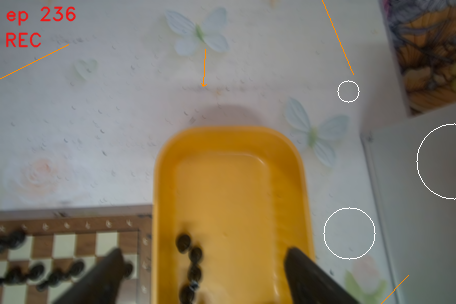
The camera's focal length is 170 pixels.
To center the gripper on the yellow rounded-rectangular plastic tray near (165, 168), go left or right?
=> Left.
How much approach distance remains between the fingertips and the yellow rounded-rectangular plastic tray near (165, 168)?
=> About 112 mm.
